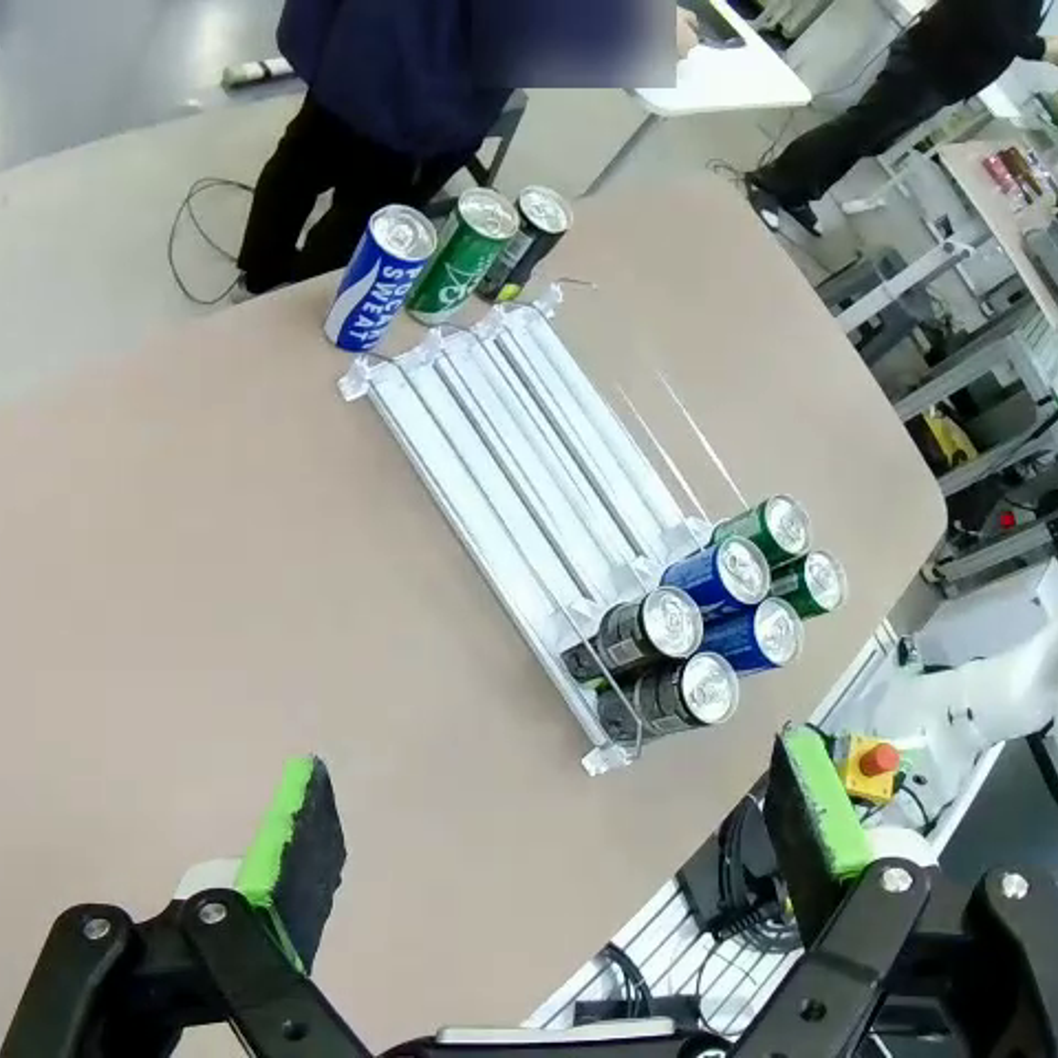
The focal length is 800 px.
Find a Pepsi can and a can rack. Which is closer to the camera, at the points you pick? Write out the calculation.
Pepsi can: pixel (761, 638), depth ≈ 55.6 cm
Can rack: pixel (560, 508), depth ≈ 68.3 cm
Depths: 55.6 < 68.3
Closer: Pepsi can
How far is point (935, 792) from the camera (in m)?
0.92
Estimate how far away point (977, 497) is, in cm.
232.4
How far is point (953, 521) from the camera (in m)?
2.25
